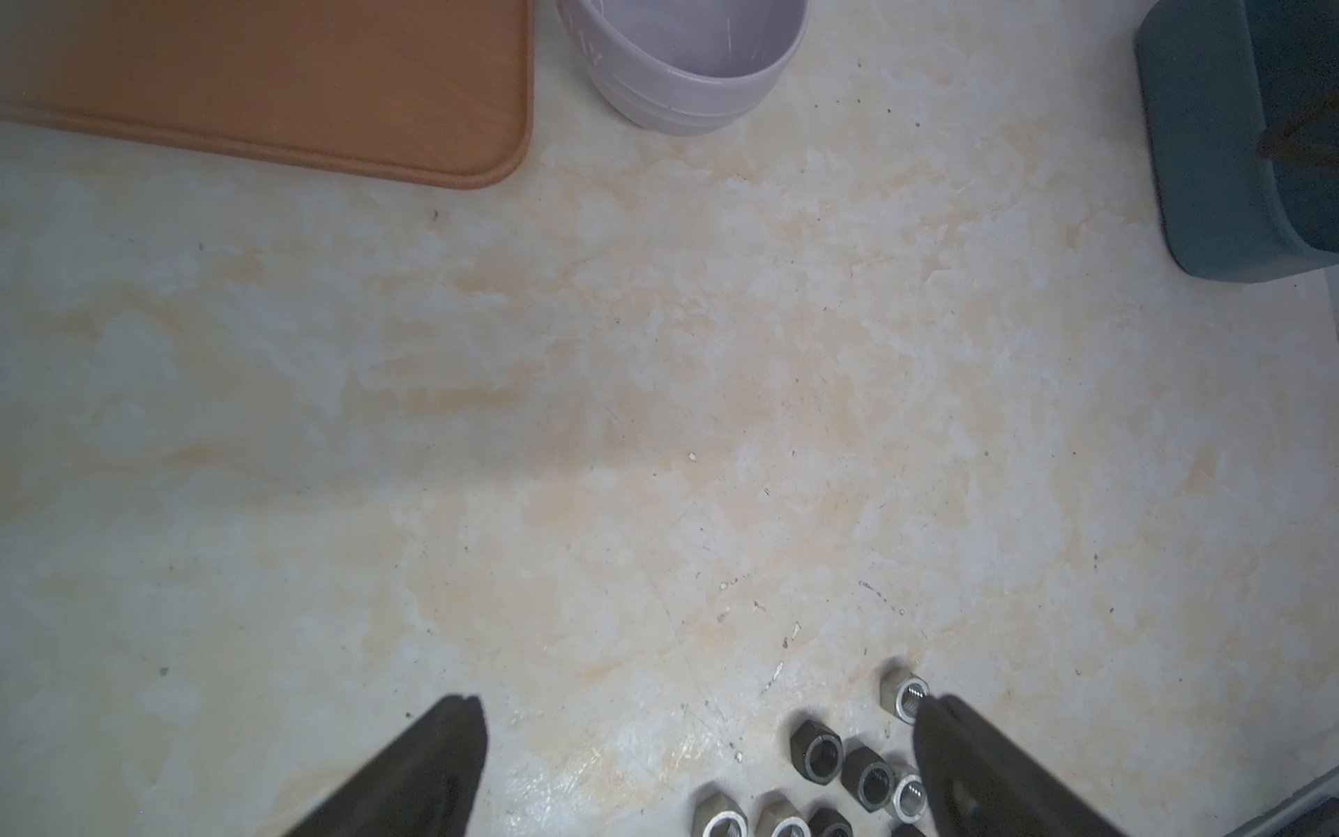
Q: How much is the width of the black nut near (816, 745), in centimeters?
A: 2.8 cm.
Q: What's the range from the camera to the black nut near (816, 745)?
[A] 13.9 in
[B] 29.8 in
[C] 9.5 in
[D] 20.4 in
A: C
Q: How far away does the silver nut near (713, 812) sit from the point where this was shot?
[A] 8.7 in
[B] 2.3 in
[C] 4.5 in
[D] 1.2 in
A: A
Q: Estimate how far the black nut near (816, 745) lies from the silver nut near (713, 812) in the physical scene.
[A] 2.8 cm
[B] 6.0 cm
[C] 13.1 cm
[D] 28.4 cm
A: B
